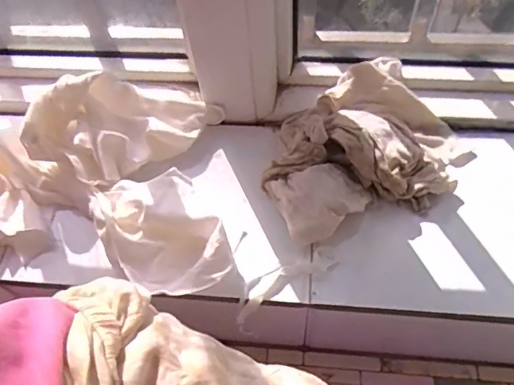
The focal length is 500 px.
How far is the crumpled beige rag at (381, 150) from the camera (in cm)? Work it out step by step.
Edges: (290, 235), (439, 118)
Actual size ≈ 19.2 cm
Size in the image = √((439 - 290)² + (235 - 118)²) = 189 px
Depth = focal length × actual size / size in the image = 500 × 19.2 / 189 = 50.8 cm
